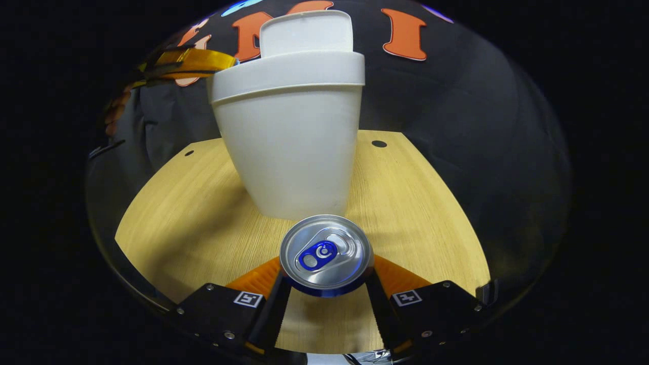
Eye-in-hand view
**What depth would a depth sensor at the camera report for pixel <326, 264>, in meters?**
Approximately 0.098 meters.

**Find out if pixel <307, 77> is farther than 0.3 meters from the camera**
no

**What's the 3D distance pixel <279, 274> to pixel <404, 88>, in meters?**
About 0.635 meters, straight-line.

